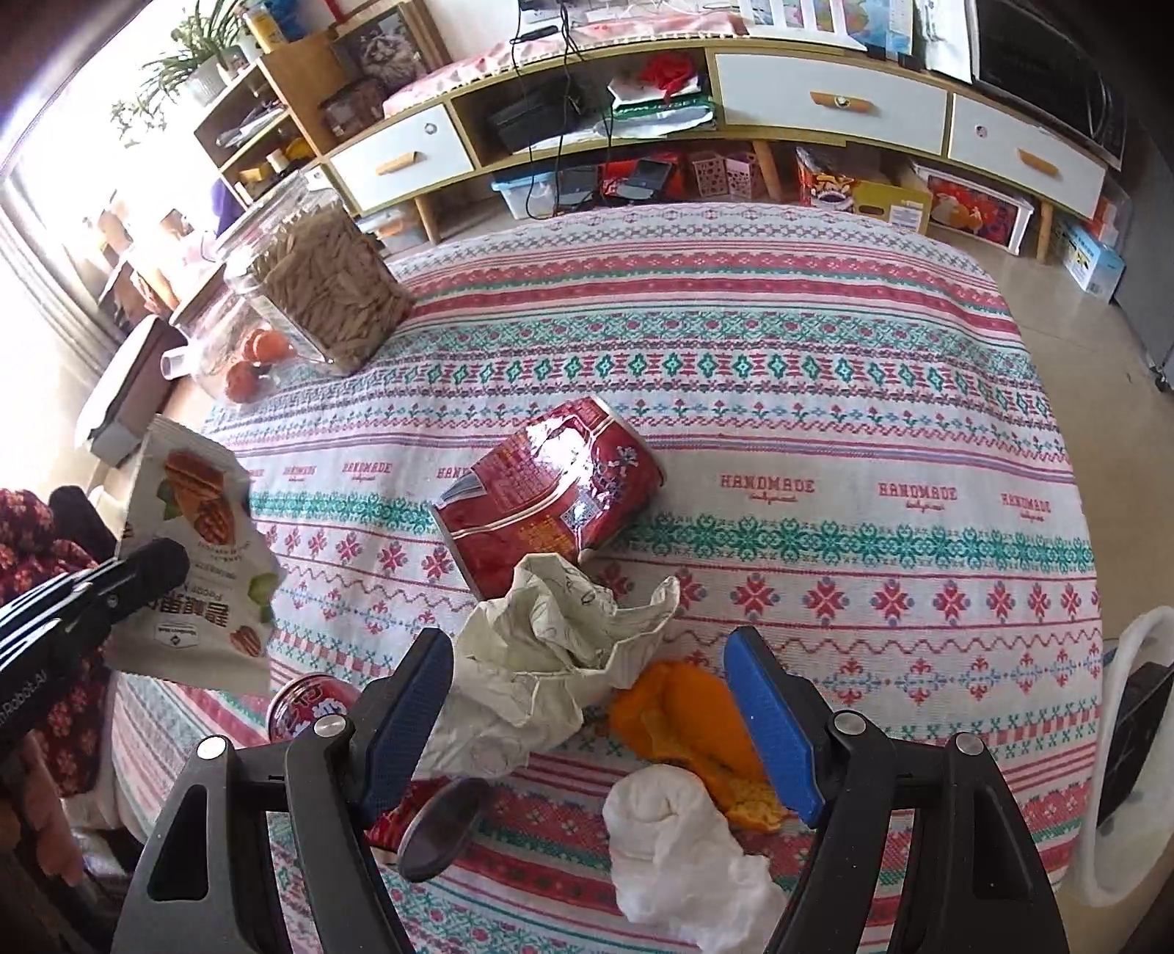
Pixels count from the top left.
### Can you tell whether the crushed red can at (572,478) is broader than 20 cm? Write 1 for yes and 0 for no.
0

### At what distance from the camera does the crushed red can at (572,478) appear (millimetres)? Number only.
163

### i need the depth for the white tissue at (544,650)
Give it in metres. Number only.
0.133

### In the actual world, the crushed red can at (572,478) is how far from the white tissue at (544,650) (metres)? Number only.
0.063

